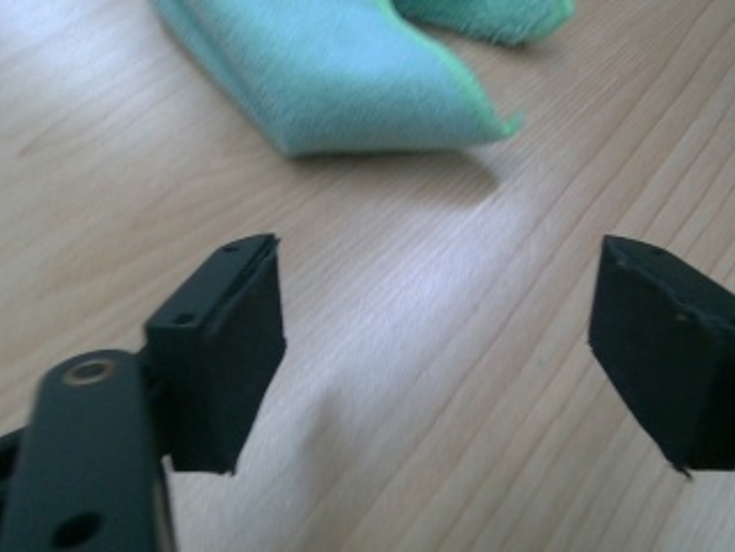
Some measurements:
Input: Which is the far one, the surface at column 416, row 392 or the surface at column 51, row 79?
Output: surface at column 51, row 79
Input: ok so the surface at column 531, row 477 and the cloth located at column 345, row 74, which one is further away from the camera in this shot
Output: cloth located at column 345, row 74
Input: How much distance separates the camera from the surface at column 120, row 258, in cm?
Output: 17
Input: Quick one: the surface at column 619, row 272 nearer the lens than the surface at column 244, row 472?
Output: Yes
Input: What's the distance from my viewpoint to the surface at column 430, row 408, in cm?
Output: 14
Input: Could you work out the distance between the surface at column 430, row 408 and the cloth located at column 345, row 74, in cm?
Output: 11
